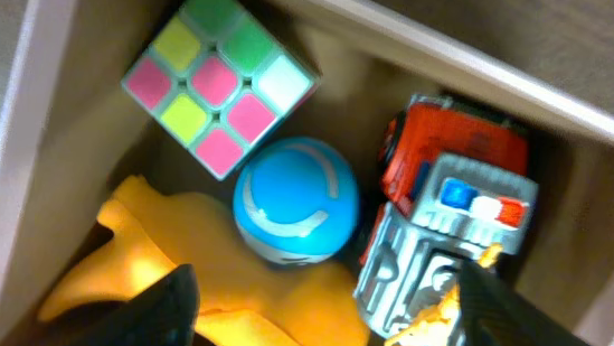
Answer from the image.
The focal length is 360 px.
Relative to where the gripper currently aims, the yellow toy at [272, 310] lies 2.0cm left and 5.7cm down.
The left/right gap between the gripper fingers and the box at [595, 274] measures 8.8cm right.
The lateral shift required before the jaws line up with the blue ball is 0.9cm left.
